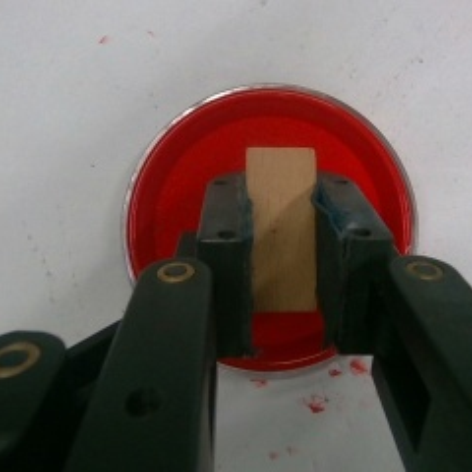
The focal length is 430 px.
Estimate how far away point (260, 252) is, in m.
0.103
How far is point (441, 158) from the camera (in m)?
0.127
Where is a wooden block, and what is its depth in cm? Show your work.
Position in the image: (280, 166)
Opposite edges: (281, 148), (281, 309)
Span in pixels = 309 - 148 = 161 px
True span: about 3.9 cm
Distance from the camera = focal length * true span / span in pixels = 430 * 3.9 / 161 = 10.4 cm
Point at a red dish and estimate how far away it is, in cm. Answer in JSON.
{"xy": [254, 117], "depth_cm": 11.9}
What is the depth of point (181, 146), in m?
0.118
